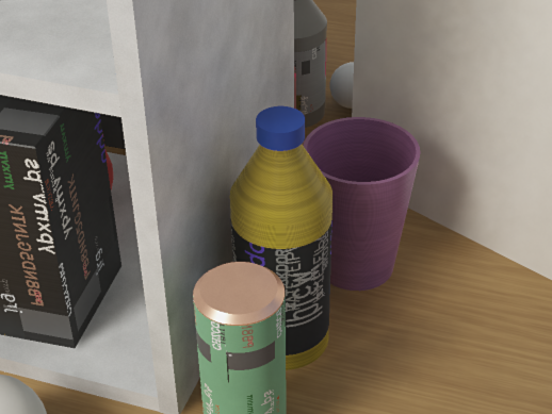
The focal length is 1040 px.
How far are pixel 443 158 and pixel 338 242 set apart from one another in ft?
0.398

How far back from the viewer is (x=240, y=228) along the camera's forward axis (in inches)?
26.27

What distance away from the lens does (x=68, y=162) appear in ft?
2.211

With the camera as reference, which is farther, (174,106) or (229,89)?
(229,89)

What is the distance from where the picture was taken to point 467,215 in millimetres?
830

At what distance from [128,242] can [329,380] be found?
0.205m

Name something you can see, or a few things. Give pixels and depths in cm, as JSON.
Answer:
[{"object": "cup", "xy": [364, 203], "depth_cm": 72.8}, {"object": "can", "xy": [242, 361], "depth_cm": 60.0}, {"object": "box", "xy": [35, 213], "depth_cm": 65.7}, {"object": "bottle", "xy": [288, 228], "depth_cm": 65.1}]

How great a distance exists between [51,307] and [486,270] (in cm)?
33.2

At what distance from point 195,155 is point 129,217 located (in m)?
0.227

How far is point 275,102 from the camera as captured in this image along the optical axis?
773mm

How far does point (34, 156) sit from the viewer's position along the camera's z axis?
628 mm

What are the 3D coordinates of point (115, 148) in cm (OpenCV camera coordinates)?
(-14.4, -5.3, 94.7)

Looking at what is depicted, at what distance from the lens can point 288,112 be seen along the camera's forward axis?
0.646 meters

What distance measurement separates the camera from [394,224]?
2.480 feet

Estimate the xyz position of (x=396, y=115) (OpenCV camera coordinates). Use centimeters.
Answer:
(9.6, -7.3, 83.2)

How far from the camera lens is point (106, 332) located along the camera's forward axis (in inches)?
29.21
